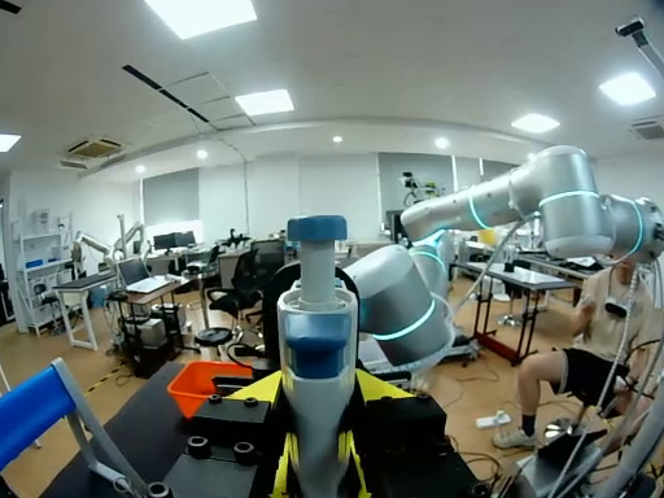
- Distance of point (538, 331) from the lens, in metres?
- Approximately 2.38m
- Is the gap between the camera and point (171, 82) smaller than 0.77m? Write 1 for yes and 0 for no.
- 0
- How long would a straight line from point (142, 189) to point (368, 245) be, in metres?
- Approximately 5.28m
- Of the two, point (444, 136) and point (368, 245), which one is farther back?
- Point (368, 245)
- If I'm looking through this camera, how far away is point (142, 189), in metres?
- Approximately 5.22m
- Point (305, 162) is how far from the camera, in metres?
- Approximately 5.18m
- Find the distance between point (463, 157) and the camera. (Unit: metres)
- Approximately 5.32m
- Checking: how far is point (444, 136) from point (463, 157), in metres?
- Approximately 1.72m
